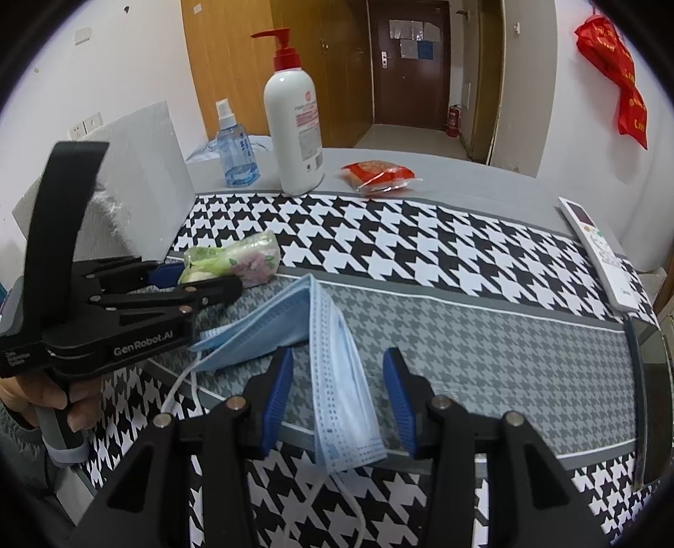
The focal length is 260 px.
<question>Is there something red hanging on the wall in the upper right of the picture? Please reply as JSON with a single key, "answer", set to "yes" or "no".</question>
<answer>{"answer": "yes"}</answer>
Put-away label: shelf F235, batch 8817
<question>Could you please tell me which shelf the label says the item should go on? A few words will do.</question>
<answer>Shelf F235</answer>
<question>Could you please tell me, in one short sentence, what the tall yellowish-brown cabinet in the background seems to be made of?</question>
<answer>It seems to be made of wood.</answer>
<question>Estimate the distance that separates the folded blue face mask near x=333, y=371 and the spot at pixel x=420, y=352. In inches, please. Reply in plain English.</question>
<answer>2.9 inches</answer>
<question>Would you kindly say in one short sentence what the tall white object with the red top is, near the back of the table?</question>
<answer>It is a pump bottle.</answer>
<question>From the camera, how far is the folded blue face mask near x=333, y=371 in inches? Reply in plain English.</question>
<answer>It's roughly 3.8 inches from the lens.</answer>
